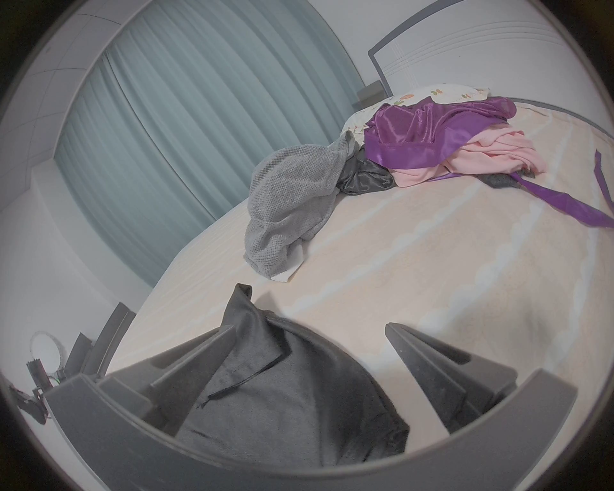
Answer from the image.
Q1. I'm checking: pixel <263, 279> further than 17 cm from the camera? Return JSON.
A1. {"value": true}

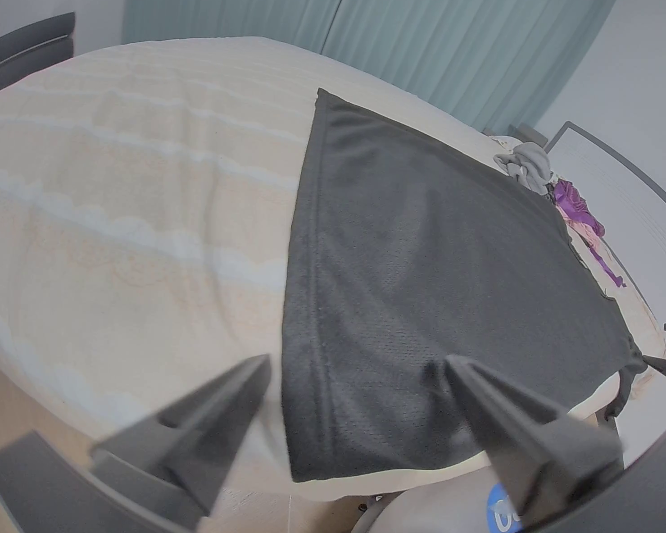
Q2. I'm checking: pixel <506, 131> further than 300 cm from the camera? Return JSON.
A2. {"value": false}

